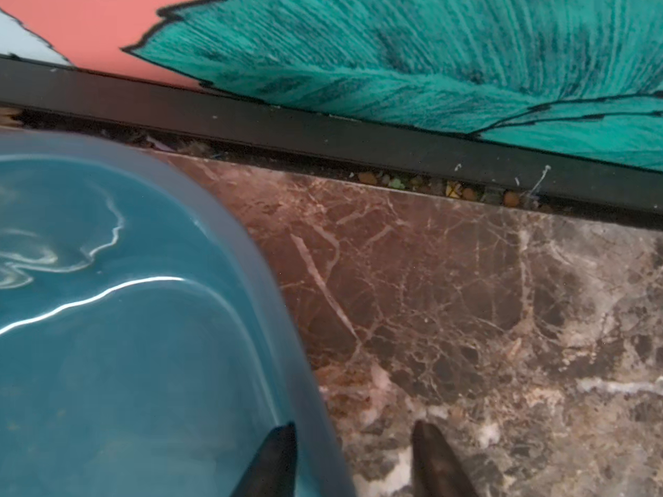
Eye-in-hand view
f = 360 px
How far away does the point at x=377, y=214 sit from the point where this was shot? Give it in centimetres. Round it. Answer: 14 centimetres.
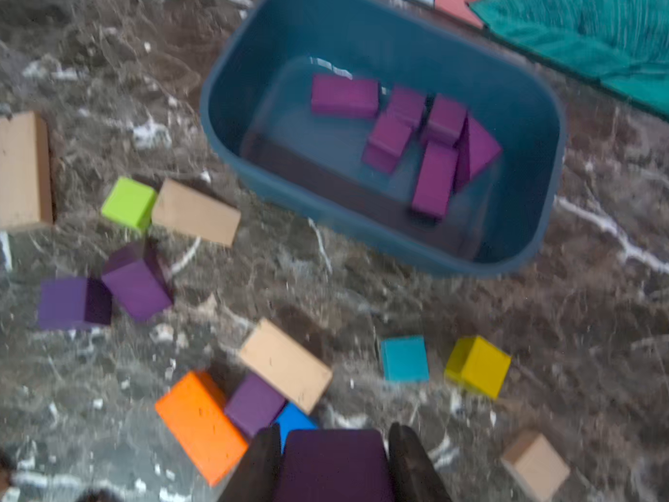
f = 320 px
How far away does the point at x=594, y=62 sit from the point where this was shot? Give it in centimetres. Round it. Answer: 36 centimetres.
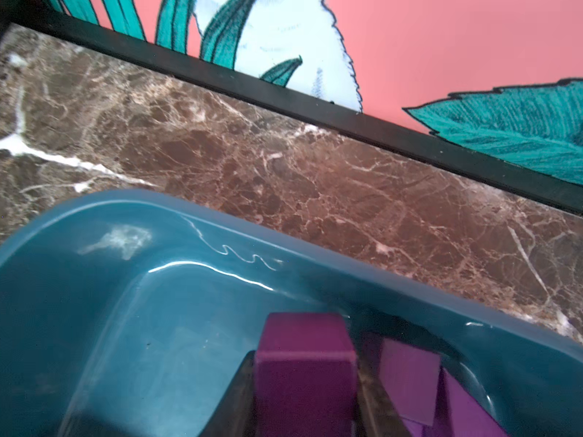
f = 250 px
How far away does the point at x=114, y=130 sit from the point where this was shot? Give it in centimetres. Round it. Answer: 18 centimetres.
